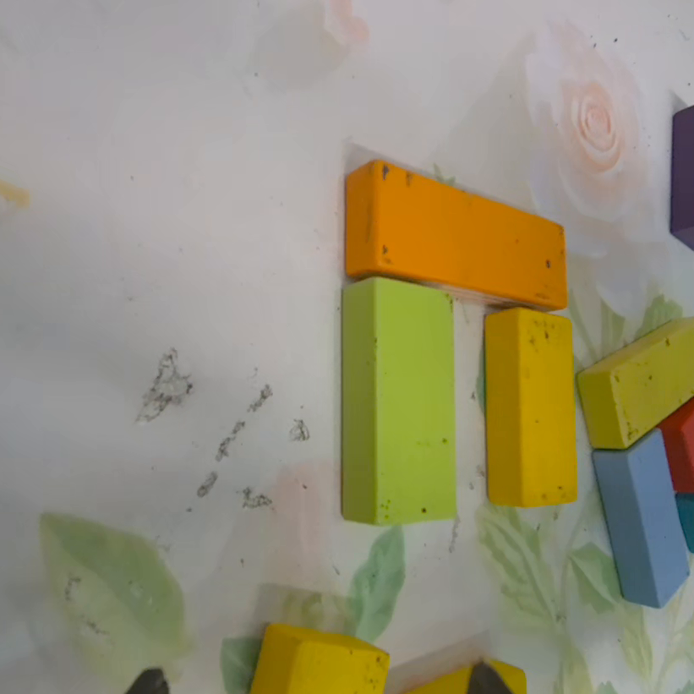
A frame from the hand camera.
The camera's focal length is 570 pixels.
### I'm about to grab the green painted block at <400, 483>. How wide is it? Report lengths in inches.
I'd put it at 1.3 inches.

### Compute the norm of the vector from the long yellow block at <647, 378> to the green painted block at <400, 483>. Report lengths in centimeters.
13.7 centimeters or so.

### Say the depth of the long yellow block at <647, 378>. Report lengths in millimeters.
226 millimeters, roughly.

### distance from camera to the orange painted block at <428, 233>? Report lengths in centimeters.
It's roughly 16.0 centimeters from the lens.

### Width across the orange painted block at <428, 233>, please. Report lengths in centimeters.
Around 2.9 centimeters, I'd say.

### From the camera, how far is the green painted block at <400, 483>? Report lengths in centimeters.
It's 14.7 centimeters away.

